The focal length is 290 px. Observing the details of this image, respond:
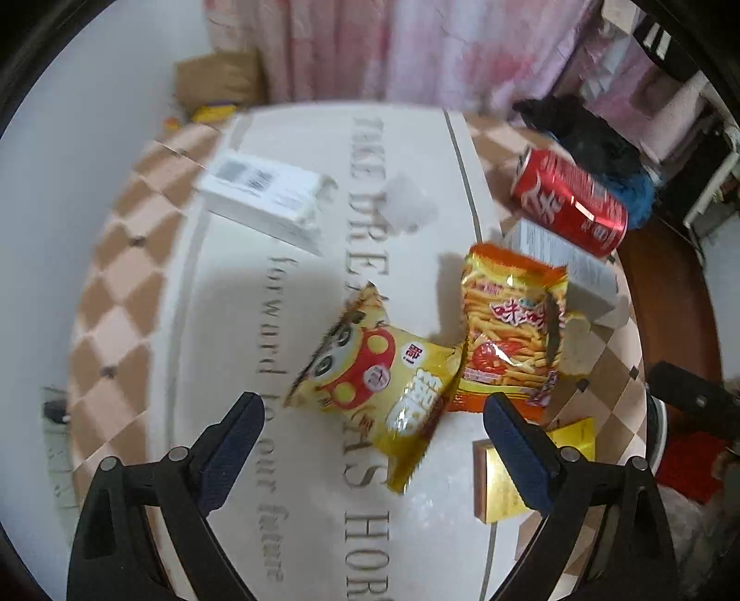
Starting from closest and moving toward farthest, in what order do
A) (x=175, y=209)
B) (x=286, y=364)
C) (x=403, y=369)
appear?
(x=403, y=369), (x=286, y=364), (x=175, y=209)

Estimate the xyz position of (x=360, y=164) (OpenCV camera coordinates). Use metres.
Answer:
(-0.010, -0.127, 0.219)

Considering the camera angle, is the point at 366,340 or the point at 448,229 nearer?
the point at 366,340

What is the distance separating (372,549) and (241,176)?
26.4cm

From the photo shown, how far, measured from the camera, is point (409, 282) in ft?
0.614

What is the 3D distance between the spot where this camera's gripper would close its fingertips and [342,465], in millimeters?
61

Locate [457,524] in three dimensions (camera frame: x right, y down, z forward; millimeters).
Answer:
(55, 136, 139)

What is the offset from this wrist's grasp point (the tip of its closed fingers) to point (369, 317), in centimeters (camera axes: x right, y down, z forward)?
(-0.1, -3.2, 1.0)

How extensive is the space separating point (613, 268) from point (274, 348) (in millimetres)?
314

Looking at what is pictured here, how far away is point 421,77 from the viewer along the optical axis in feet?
2.222

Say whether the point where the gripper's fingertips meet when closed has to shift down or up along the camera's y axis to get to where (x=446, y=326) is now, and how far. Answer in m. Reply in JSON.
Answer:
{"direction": "up", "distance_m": 0.026}

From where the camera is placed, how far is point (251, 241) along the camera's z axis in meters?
0.190

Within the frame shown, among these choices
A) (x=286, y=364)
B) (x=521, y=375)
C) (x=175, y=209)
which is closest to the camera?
(x=521, y=375)

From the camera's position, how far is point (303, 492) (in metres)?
0.142

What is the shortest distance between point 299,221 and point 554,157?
20.4 centimetres

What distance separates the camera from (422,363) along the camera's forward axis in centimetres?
12.4

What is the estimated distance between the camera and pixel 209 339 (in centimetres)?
16.6

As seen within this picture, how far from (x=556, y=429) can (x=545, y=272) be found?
10.7cm

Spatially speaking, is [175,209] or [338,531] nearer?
[338,531]

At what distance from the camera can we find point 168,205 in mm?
198

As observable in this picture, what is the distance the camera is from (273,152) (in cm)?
22.0

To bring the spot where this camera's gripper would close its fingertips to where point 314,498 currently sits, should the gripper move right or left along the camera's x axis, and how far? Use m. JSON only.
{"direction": "left", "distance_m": 0.035}

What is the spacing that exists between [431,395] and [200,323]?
0.155m

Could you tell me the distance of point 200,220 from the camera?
7.65 inches

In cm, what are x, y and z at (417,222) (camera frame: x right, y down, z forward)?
(3.4, -6.8, 20.3)

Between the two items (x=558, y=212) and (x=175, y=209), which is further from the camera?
(x=175, y=209)

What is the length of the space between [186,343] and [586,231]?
31.0cm
